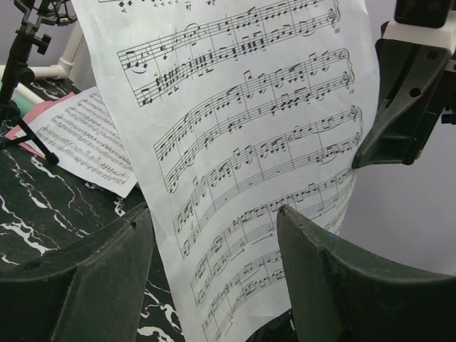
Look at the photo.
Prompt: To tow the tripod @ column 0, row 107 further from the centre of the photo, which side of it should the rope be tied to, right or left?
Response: left

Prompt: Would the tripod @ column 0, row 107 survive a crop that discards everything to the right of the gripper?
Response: yes

